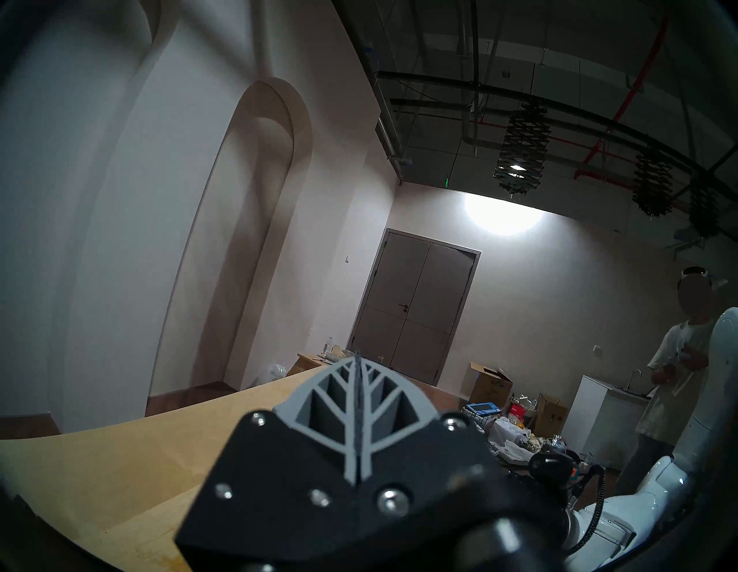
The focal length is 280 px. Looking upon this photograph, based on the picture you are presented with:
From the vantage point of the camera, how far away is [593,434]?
106.03 inches

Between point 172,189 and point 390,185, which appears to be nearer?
point 172,189

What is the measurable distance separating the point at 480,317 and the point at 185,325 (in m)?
3.81

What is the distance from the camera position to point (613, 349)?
3447 mm

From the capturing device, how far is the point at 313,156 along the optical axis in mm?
2187

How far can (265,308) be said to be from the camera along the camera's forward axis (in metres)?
2.18

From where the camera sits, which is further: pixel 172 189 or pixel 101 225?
pixel 172 189

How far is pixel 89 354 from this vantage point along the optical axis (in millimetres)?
1040

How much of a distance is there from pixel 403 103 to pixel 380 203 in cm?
150.0

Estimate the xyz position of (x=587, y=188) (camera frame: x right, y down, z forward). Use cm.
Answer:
(412.9, -175.5, 454.9)

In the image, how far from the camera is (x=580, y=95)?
3555 mm

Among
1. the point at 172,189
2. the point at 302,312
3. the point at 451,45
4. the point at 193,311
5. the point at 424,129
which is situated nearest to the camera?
the point at 172,189

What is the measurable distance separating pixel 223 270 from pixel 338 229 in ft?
4.33

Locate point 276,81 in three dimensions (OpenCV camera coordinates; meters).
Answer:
(-0.551, -1.294, 1.635)

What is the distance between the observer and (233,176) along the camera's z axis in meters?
1.79

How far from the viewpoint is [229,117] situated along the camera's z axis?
139.5 cm

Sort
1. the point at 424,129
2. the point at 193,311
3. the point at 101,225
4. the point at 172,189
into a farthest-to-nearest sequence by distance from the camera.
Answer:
the point at 424,129 → the point at 193,311 → the point at 172,189 → the point at 101,225

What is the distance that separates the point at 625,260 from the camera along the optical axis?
3.55 m

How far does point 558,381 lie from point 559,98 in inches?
175.19

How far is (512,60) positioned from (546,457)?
211.15 inches

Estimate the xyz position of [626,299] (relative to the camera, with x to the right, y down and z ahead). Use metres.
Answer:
(3.821, 0.228, 3.481)

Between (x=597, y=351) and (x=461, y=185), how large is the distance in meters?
3.38
